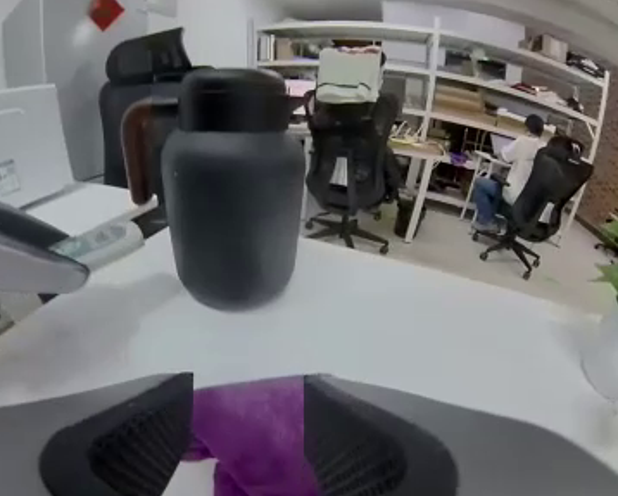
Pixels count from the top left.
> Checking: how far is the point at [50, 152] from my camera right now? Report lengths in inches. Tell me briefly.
Along the camera's viewing axis, the point at [50, 152] is 14.4 in out.
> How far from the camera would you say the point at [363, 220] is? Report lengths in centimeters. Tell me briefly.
Along the camera's viewing axis, the point at [363, 220] is 238.0 cm out.
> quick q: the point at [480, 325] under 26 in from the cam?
Yes.
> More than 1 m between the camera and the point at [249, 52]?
Yes.
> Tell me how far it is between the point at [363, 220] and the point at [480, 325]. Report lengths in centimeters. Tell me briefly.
The distance of the point at [363, 220] from the point at [480, 325] is about 214.3 cm.
